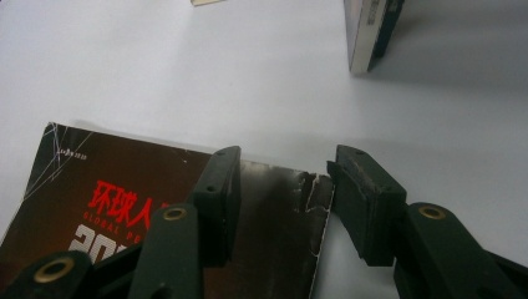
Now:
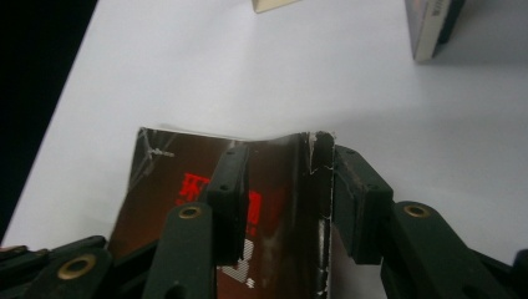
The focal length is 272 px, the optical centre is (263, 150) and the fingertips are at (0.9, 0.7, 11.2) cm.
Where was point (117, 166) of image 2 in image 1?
[16, 168]
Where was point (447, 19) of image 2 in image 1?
[381, 30]
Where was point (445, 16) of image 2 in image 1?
[379, 27]
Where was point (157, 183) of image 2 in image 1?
[63, 191]
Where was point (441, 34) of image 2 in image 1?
[376, 46]
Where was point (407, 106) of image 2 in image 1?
[342, 122]
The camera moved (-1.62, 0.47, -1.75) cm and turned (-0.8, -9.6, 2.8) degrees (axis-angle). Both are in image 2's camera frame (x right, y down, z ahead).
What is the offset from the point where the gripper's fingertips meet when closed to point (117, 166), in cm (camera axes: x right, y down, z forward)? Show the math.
Match in image 1: (16, 168)
Lens distortion: small
With the camera's turn undone = (16, 168) rotated by (0.8, 9.6, -2.8) degrees = (90, 172)
Shift in x = 90 - 117 = -27 px
Pixels from centre = 90 - 263 = -173 px
Depth = (focal length × move right - pixels from centre × move ahead) / shift = (272 × (-1.62) - (-173) × (-1.75)) / (-27) = (-440.64 - 302.75) / (-27) = -743.39 / (-27) = 27.5 cm
Right of the camera ≈ -14.9 cm
Down from the camera ≈ 1.7 cm
Offset = (right, down, depth) - fingertips = (-14.9, 1.7, 27.5) - (0.9, 0.7, 11.2) = (-15.8, 1.0, 16.3) cm
Between the fingers? no
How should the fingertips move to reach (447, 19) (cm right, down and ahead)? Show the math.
Match in image 1: (381, 30)
Lens distortion: small, but the parallax is too slight for a reliable depth
Estimated depth ≈ 11.2 cm
Right of the camera ≈ 7.7 cm
Down from the camera ≈ -5.5 cm
Offset = (right, down, depth) - fingertips = (7.7, -5.5, 11.2) - (0.9, 0.7, 11.2) = (6.8, -6.2, 0.0) cm
Between the fingers? no
